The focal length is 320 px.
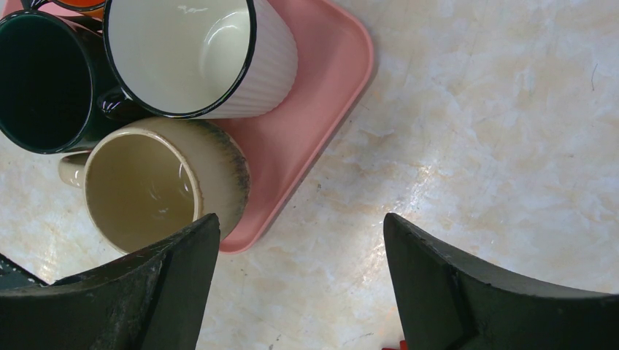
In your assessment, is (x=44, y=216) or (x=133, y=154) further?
(x=44, y=216)

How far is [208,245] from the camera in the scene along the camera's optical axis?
0.129 meters

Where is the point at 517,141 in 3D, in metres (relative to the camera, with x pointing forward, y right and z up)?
(0.225, 0.149, 0.026)

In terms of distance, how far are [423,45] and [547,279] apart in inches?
7.83

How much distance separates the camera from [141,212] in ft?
0.741

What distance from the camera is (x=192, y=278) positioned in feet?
0.364

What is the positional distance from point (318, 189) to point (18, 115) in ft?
0.723

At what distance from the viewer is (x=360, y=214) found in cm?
25.9

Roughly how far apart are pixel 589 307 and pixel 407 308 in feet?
0.256

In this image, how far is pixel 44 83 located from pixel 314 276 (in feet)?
0.842

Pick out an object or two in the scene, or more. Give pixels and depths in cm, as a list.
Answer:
- dark green-black mug [44, 80]: 22.7 cm
- speckled beige mug [157, 189]: 23.7 cm

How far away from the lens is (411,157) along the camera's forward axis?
0.243 m

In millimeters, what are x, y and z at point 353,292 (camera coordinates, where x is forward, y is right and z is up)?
(272, 38, -99)

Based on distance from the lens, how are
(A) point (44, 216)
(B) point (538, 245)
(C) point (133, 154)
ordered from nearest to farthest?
(C) point (133, 154) → (B) point (538, 245) → (A) point (44, 216)

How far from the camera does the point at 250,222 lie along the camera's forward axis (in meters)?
0.279

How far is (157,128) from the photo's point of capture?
0.185 meters

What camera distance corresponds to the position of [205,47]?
0.261 metres

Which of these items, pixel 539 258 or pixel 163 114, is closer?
pixel 163 114
